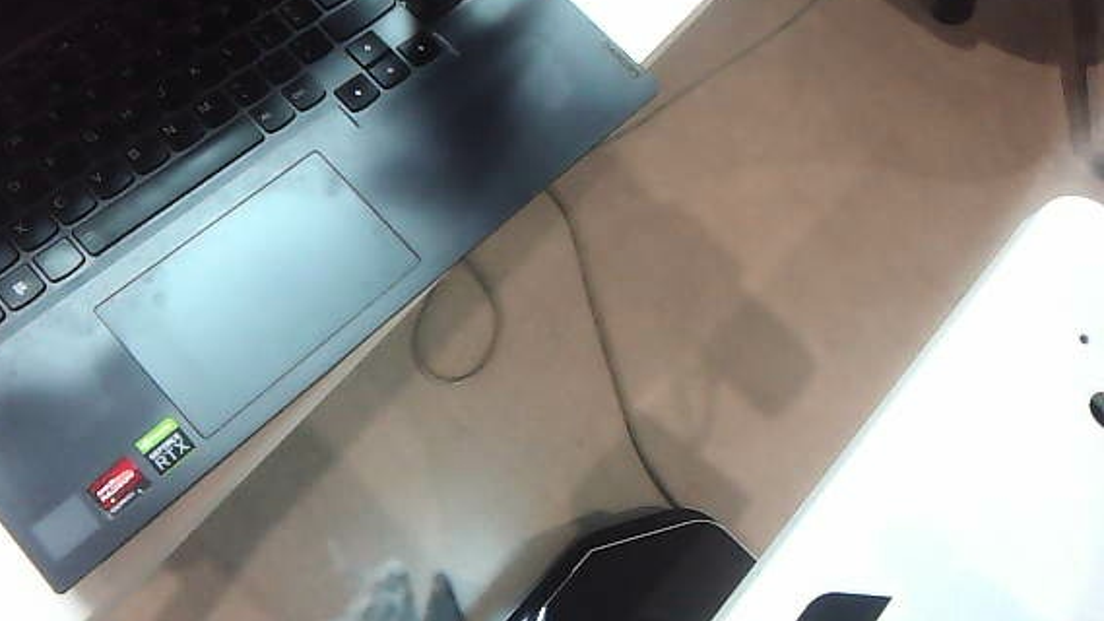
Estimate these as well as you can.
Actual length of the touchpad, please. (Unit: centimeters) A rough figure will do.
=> 12 centimetres
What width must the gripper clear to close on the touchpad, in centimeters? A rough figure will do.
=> 7 centimetres
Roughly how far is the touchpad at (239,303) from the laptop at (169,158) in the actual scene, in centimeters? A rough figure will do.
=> 8 centimetres
